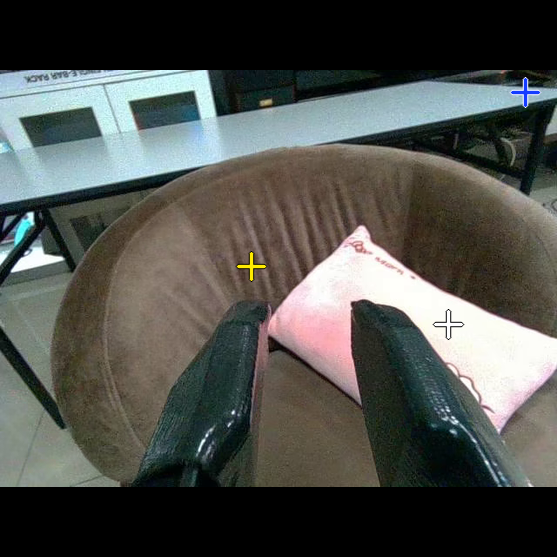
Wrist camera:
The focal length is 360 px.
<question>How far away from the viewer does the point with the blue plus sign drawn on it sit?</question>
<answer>39.5 inches.</answer>
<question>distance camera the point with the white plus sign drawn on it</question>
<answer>20.1 inches.</answer>
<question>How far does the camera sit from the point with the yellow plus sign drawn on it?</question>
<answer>26.1 inches.</answer>
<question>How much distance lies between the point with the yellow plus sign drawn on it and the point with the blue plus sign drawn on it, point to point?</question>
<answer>38.5 inches.</answer>
